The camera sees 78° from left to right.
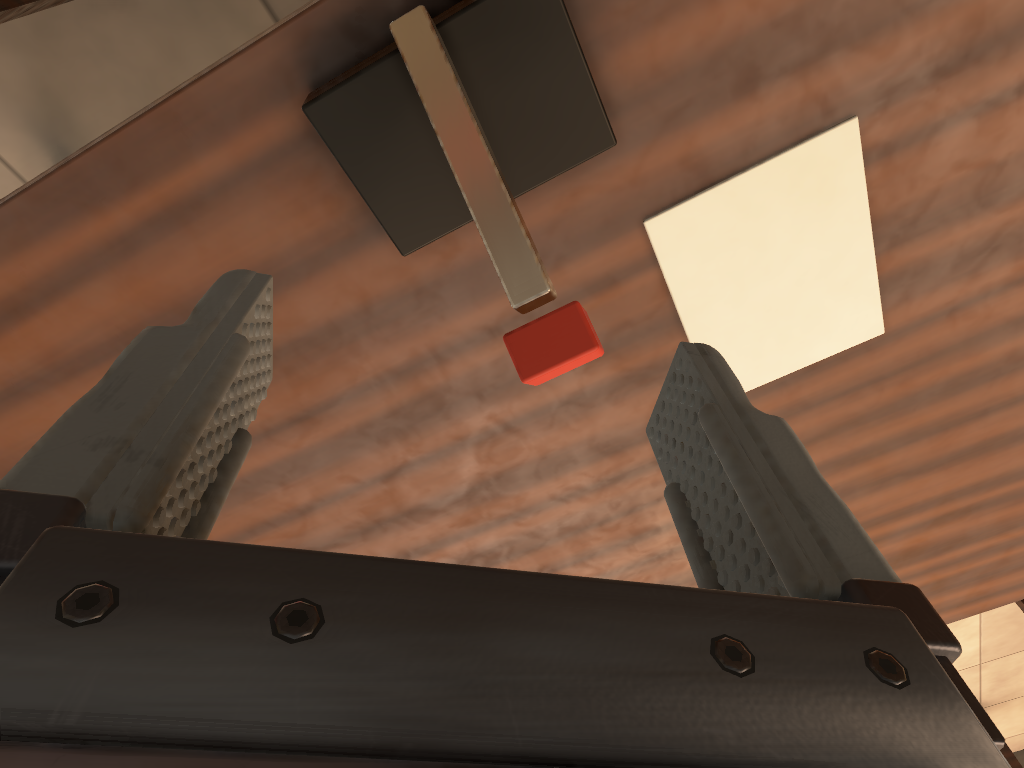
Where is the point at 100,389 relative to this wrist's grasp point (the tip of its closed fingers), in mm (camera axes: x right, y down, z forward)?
(-53, 7, -59)

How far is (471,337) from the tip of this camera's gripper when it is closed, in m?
0.268

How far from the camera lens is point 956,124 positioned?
36.7 centimetres

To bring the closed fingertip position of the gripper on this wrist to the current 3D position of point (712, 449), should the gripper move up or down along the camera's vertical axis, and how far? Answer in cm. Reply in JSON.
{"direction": "down", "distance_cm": 1.9}

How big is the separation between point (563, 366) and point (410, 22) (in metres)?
0.164

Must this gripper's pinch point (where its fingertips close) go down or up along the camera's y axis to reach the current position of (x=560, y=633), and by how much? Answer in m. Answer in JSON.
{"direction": "down", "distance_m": 0.031}

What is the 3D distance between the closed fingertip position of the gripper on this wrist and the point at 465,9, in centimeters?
20.5

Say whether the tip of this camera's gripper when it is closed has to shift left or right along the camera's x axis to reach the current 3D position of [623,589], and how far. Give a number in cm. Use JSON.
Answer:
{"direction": "right", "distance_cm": 2.1}

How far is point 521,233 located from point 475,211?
22 millimetres

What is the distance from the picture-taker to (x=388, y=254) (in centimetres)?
37.6

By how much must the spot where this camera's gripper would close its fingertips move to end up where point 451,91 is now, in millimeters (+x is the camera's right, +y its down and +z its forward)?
(-17, -118, 113)

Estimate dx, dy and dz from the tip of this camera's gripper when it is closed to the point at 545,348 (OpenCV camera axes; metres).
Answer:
(0.022, -0.008, 0.095)

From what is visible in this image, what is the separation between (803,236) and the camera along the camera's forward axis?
0.397 metres

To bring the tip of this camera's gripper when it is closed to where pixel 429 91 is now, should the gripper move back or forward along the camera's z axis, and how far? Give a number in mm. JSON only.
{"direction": "forward", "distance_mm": 115}

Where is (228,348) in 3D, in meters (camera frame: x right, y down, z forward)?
(-0.050, -0.006, 0.111)

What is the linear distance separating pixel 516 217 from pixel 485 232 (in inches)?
0.56

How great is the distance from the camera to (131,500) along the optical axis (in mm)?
79

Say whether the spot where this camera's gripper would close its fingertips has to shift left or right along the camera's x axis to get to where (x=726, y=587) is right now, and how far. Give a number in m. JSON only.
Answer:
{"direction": "right", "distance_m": 0.048}

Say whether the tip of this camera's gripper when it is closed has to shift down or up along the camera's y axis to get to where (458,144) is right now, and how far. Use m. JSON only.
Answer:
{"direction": "up", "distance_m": 0.095}

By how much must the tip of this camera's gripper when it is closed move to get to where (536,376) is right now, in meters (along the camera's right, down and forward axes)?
(0.018, 0.003, 0.096)
